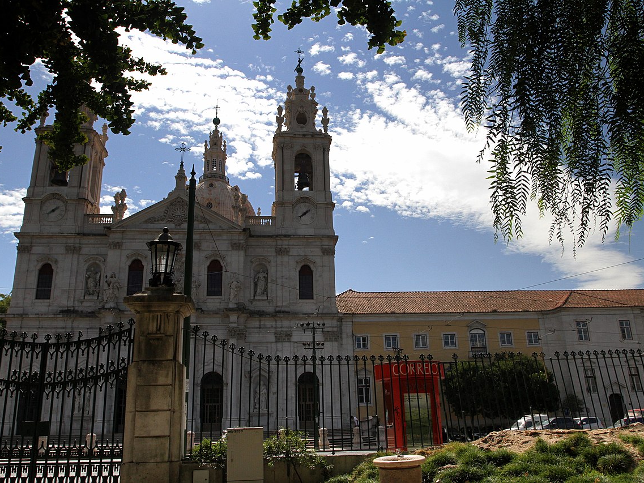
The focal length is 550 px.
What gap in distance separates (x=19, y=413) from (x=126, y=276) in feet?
30.3

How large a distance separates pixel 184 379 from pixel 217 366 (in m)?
24.5

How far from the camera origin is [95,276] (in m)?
34.3

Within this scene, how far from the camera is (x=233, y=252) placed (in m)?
34.7

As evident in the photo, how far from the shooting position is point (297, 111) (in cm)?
3954

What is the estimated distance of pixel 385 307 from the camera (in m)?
41.2

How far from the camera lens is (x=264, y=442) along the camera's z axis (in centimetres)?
1019

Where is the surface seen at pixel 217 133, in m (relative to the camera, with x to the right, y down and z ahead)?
(-12.87, -13.30, 68.66)

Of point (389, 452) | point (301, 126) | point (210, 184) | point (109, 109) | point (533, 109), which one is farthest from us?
point (210, 184)

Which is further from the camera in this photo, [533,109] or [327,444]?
[327,444]

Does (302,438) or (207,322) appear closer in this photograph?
(302,438)

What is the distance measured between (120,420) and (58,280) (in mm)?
11221

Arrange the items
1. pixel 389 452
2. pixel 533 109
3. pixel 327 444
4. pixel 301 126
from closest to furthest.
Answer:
1. pixel 533 109
2. pixel 389 452
3. pixel 327 444
4. pixel 301 126

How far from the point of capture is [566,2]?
423cm

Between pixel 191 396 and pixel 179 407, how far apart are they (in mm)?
3922

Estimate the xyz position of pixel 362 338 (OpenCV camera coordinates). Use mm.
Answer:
(2892, 6992, 39744)

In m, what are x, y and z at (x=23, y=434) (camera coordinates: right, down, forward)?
(-4.36, 2.82, 8.24)

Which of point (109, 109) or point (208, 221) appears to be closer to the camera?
point (109, 109)

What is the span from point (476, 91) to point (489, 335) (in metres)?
38.9

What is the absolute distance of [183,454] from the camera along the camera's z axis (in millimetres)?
8928

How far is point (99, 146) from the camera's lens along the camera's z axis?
129ft

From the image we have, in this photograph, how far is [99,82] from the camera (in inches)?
314

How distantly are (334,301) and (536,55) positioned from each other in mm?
30770
